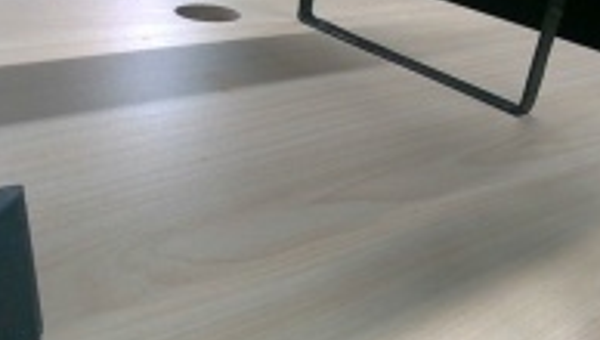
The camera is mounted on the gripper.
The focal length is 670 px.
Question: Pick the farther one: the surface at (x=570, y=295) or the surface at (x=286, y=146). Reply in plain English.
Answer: Between the surface at (x=570, y=295) and the surface at (x=286, y=146), the more distant from the lens is the surface at (x=286, y=146).

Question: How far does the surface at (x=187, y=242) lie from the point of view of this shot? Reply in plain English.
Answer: The camera is separated from the surface at (x=187, y=242) by 26.1 centimetres.

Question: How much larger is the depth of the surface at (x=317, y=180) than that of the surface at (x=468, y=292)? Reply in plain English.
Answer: Along the optical axis, the surface at (x=317, y=180) is offset behind the surface at (x=468, y=292) by 6.9 centimetres.

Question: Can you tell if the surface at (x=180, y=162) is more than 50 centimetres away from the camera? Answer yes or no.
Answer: no

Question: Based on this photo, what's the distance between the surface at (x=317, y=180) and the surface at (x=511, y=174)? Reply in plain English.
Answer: The surface at (x=317, y=180) and the surface at (x=511, y=174) are 10.8 centimetres apart.

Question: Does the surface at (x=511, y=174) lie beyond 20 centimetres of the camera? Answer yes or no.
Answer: yes

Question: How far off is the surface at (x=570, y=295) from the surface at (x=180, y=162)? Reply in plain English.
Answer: Measured in 3D, the distance from the surface at (x=180, y=162) to the surface at (x=570, y=295) is 18.1 centimetres.

